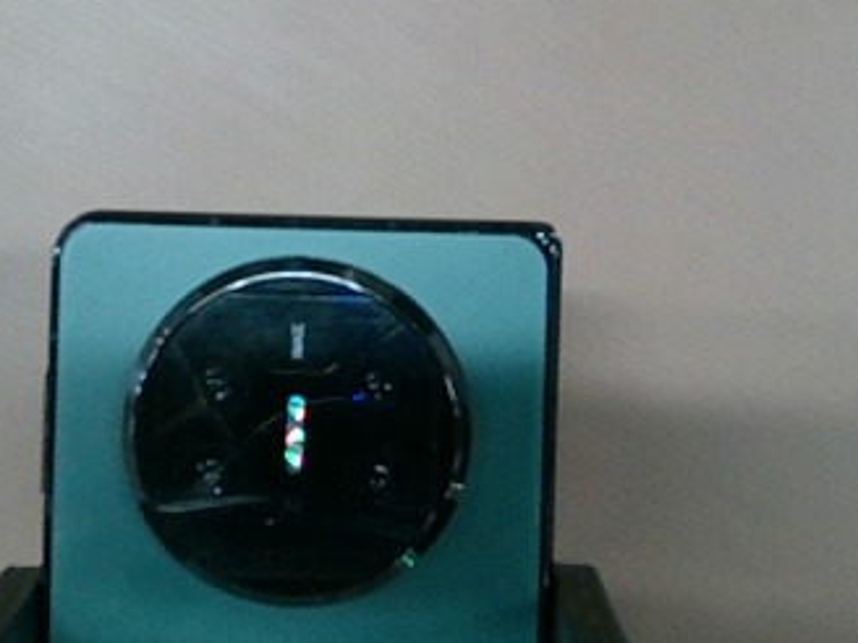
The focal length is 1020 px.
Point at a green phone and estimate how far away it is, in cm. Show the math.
Position in the image: (304, 406)
Edges: (46, 524), (548, 537)
Size in the image = sqrt((548 - 46)^2 + (537 - 524)^2) = 502 px
Actual size ≈ 6.8 cm
Depth = focal length * actual size / size in the image = 1020 * 6.8 / 502 = 13.8 cm
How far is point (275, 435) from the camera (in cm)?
13.3
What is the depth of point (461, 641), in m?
0.136
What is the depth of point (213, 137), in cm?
20.9
